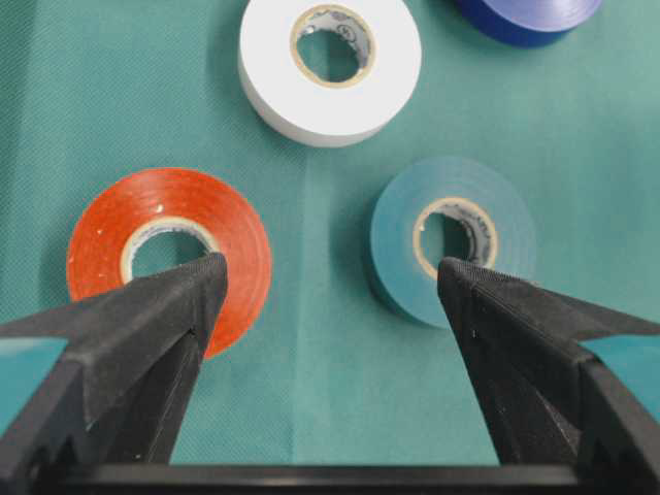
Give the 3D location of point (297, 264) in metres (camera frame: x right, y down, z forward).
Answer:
(-0.009, 0.009, 0.274)

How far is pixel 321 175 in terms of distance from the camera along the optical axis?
28.2 centimetres

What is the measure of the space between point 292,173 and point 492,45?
0.383 feet

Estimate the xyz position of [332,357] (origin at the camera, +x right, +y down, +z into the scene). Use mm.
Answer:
(6, 48, 272)

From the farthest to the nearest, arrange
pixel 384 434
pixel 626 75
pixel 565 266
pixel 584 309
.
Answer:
pixel 626 75 → pixel 565 266 → pixel 384 434 → pixel 584 309

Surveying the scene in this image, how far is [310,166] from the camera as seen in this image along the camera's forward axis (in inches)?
11.09

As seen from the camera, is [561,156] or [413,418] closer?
[413,418]

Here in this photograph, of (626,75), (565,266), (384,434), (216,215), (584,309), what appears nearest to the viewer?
(584,309)

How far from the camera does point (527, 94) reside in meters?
0.310

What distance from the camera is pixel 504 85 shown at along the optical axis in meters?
0.308

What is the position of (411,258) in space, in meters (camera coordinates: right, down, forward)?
(0.037, 0.006, 0.265)

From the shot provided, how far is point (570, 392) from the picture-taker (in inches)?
3.98

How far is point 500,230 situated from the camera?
27.5 cm

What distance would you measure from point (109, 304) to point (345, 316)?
0.165 meters

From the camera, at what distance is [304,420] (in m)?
0.266

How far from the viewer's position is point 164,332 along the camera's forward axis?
123 millimetres

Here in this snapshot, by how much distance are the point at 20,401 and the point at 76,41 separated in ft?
0.701

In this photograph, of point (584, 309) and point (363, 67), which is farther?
point (363, 67)

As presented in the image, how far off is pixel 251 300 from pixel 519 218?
119 mm

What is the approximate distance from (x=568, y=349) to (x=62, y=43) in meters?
0.239

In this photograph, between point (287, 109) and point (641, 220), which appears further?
point (641, 220)

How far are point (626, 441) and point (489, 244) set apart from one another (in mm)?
195

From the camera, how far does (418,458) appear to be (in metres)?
0.273
